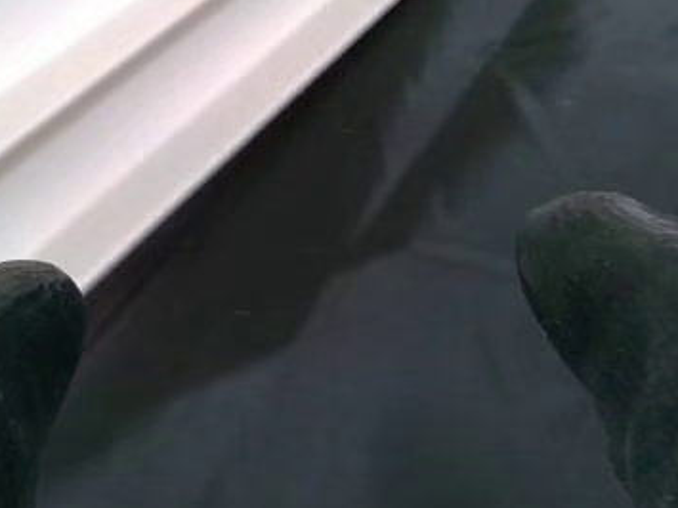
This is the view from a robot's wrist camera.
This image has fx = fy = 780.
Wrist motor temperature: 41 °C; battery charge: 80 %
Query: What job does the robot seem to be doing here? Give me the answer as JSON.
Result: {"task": "unclear", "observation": "the gripper is open with nothing held between its fingers, over a dark surface"}
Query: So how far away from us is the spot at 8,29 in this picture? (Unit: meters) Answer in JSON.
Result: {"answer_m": 0.207}
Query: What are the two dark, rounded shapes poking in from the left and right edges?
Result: They look like the two fingertips of the gripper itself.
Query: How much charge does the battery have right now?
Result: 80 %
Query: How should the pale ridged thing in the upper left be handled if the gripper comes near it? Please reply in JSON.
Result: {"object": "pale ridged item", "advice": "approach slowly and avoid knocking or scraping its straight edge"}
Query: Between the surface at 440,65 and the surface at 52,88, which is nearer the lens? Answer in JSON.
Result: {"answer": "surface at 52,88"}
